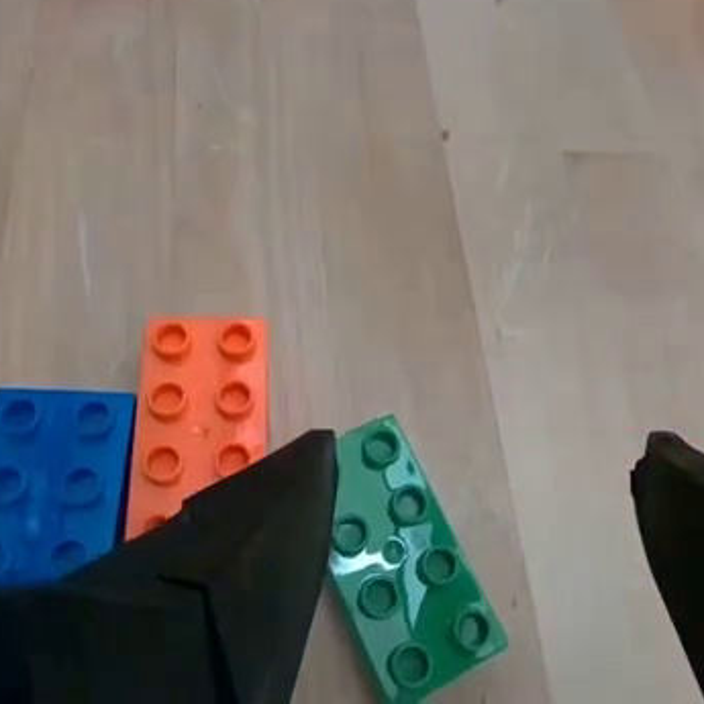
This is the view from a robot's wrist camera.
Tell me which is closer to the gripper's fingertips, the green block at (429, 631) or the blue block at (47, 496). the green block
Against the orange block at (203, 400), is the green block at (429, 631) positioned right or left in this shot? right
Considering only the image's vertical axis, to reach the orange block at (203, 400), which way does the green block at (429, 631) need to move? up
